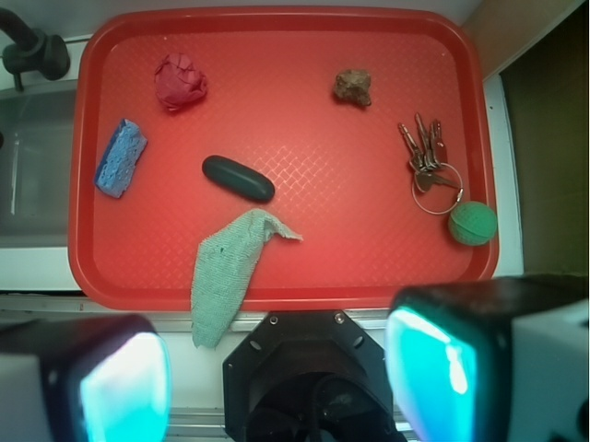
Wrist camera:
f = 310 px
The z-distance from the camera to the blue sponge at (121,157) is 270 mm.
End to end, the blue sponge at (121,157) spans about 69 mm.
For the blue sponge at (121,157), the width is 29 mm.
